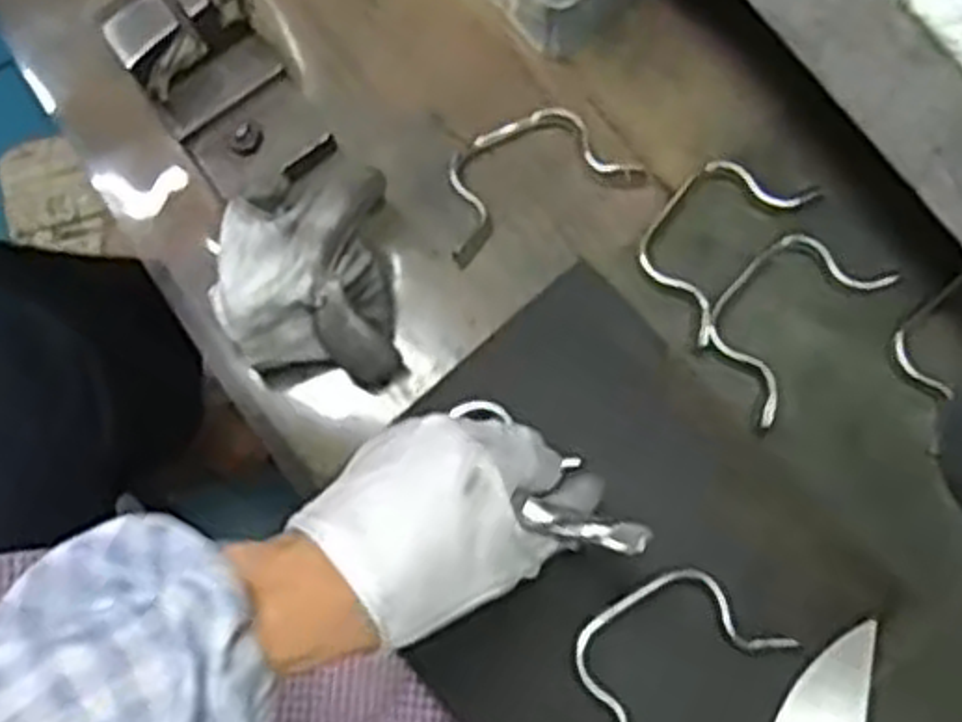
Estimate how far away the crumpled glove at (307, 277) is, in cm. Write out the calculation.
Edge pixels: (364, 165), (364, 389)
Actual span ≈ 10.3 cm
Span in pixels = 389 - 165 = 224 px
Focal length ≈ 1170 px
Distance from the camera = focal length × actual span / span in pixels = 1170 × 10.3 / 224 = 53.8 cm
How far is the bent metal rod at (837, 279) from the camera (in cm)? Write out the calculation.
Edge pixels: (897, 271), (758, 429)
Actual span ≈ 9.7 cm
Span in pixels = √((897 - 758)² + (429 - 271)²) = 210 px
Distance from the camera = focal length × actual span / span in pixels = 1170 × 9.7 / 210 = 54.0 cm
